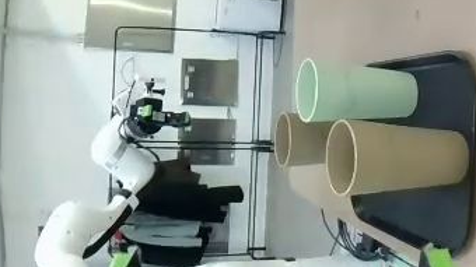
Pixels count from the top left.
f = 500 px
### Should the camera pan right to bring the tan cup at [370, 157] to the centre of the shot?
yes

### Which side edge of the image, left or right, would the tan cup reach first if pushed sideways along the shortest route out?
right

